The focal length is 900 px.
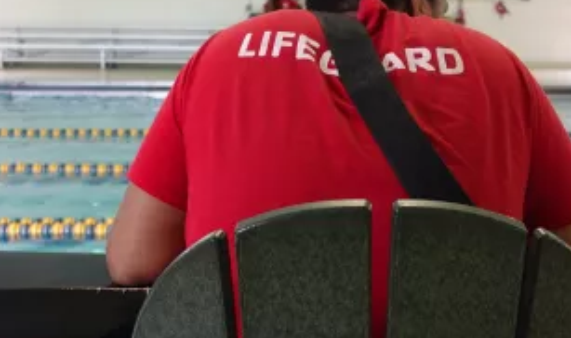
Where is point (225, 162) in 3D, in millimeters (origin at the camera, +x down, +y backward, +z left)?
(-9, -1198, 77)

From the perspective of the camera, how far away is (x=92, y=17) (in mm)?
15234

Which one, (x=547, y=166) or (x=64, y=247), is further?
(x=64, y=247)

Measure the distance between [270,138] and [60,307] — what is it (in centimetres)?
46

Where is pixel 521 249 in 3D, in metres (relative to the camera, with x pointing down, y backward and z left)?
(0.09, -0.95, -0.25)

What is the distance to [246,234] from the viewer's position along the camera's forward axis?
0.94 metres

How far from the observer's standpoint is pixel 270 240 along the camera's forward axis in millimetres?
938

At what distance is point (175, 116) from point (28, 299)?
14.5 inches

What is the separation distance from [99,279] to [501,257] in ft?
2.45

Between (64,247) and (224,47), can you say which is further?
(64,247)

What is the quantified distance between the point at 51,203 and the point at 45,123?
11.2 ft

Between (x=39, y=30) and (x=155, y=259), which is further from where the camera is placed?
(x=39, y=30)

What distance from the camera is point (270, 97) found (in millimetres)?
1202

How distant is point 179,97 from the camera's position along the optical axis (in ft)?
4.28

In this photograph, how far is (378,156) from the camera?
45.1 inches

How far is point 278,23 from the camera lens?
1.31 metres

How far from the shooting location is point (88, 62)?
15083 millimetres

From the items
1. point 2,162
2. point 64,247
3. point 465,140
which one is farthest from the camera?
point 2,162

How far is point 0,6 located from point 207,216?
14931 millimetres

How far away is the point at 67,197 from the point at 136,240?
543 centimetres

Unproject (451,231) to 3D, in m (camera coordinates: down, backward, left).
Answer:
(0.06, -0.92, -0.17)

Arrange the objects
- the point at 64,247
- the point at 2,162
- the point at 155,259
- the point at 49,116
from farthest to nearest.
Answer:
1. the point at 49,116
2. the point at 2,162
3. the point at 64,247
4. the point at 155,259

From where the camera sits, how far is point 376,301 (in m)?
1.09
